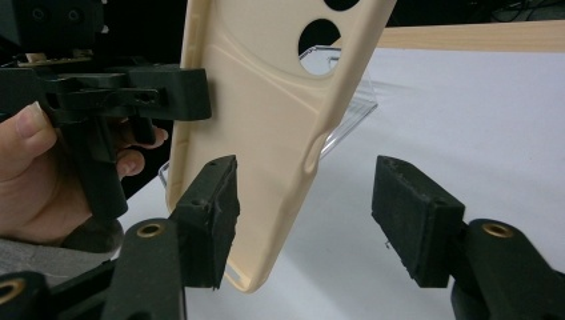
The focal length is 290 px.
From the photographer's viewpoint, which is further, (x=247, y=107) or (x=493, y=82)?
(x=493, y=82)

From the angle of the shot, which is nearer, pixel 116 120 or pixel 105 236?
pixel 116 120

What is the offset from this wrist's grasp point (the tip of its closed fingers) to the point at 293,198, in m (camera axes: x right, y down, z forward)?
(-0.004, 0.009, 0.008)

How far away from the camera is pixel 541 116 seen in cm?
24.7

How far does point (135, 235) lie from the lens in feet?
0.209

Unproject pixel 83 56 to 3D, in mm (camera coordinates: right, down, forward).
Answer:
(-132, -68, 191)

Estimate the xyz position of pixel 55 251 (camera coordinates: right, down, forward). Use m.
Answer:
(-0.184, 0.075, 0.233)

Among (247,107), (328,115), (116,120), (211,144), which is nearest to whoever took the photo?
(328,115)

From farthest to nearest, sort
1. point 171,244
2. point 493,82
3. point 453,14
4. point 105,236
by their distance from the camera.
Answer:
point 453,14
point 493,82
point 105,236
point 171,244

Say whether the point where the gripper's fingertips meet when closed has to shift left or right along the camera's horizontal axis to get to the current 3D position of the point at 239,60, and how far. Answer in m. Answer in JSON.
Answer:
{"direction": "left", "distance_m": 0.027}

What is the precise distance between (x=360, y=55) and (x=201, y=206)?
0.061 m

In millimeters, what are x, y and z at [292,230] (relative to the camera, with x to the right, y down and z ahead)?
(10, 69, 283)

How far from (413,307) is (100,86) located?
0.228 metres

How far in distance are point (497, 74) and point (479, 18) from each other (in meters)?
1.456

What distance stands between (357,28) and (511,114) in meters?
0.262

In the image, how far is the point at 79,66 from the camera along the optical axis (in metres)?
0.173

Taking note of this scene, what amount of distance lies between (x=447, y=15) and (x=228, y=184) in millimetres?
1699

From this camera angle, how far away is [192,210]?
0.224 feet

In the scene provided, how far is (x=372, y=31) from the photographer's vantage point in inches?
3.16

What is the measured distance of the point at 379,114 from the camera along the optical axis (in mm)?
345

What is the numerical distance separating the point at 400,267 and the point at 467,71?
0.813 feet

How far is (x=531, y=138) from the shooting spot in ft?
0.780

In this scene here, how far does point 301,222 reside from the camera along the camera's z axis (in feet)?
0.934

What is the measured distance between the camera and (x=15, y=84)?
0.513 ft

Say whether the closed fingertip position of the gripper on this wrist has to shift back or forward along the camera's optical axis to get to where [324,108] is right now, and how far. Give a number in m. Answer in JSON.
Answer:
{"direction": "back", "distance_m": 0.017}

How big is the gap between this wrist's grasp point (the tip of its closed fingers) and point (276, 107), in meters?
0.030

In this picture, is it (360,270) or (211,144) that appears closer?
(211,144)
